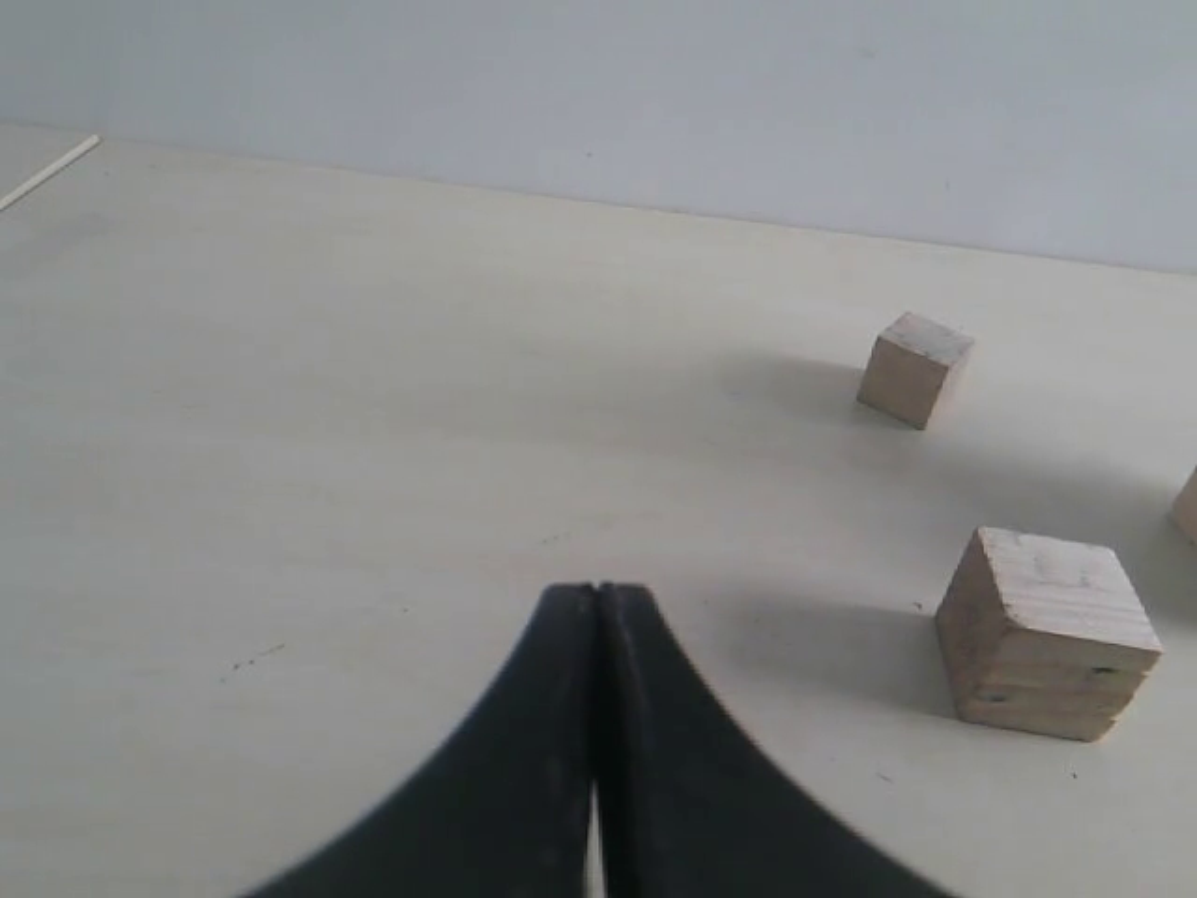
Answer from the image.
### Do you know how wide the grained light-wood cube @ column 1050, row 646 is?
about 7.7 cm

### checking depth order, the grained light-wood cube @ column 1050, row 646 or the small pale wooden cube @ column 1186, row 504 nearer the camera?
the grained light-wood cube

